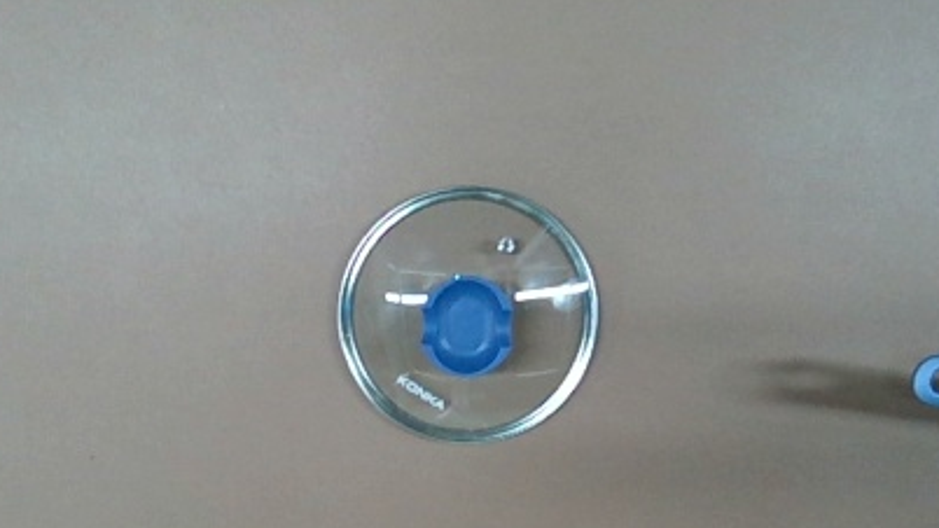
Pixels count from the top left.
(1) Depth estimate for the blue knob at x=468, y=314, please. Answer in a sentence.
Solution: It's about 21.8 inches away.
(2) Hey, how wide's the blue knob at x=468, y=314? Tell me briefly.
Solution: About 2.0 inches, judging by the image.
